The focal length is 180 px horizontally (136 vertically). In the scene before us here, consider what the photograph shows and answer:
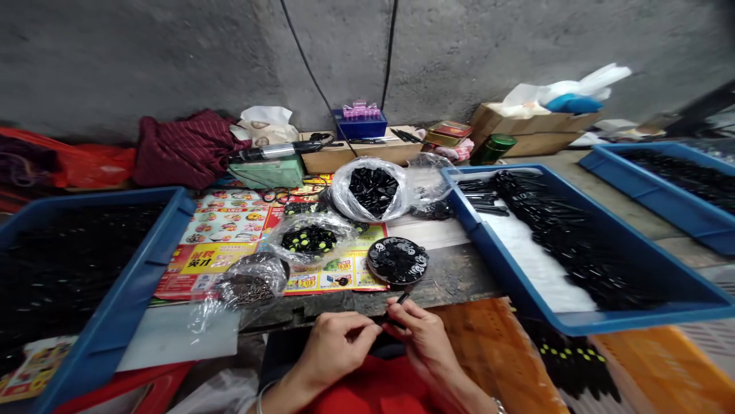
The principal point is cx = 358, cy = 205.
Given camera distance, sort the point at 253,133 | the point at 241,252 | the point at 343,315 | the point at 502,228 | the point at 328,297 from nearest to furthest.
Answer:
the point at 343,315
the point at 328,297
the point at 241,252
the point at 502,228
the point at 253,133

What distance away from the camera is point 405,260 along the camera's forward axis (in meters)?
0.350

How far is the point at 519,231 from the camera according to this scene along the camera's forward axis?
1.384 ft

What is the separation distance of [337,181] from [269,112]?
29.5cm

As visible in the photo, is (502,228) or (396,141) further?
(396,141)

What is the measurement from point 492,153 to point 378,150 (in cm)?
34.8

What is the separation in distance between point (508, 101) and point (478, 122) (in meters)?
0.089

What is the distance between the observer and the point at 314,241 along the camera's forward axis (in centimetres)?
38.0

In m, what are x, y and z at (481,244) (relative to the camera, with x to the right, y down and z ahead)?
(0.254, 0.108, 0.373)

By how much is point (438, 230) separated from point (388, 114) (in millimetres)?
464

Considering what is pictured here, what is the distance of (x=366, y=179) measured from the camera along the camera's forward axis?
1.384ft

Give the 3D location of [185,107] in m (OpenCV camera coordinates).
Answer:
(-0.431, -0.323, 0.447)

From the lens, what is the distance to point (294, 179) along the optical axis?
19.00 inches

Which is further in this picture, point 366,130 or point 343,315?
point 366,130

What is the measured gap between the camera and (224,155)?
419 millimetres

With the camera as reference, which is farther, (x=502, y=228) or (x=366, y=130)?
(x=366, y=130)

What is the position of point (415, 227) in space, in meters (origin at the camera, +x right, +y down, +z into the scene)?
(0.135, 0.072, 0.434)

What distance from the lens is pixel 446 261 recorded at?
377 mm

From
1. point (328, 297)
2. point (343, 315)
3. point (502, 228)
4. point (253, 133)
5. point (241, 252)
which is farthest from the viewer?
point (253, 133)

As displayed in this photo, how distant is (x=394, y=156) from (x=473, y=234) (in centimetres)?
34.7

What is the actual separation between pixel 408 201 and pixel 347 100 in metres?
0.396

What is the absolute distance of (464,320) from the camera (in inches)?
22.72

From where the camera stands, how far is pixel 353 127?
496 millimetres
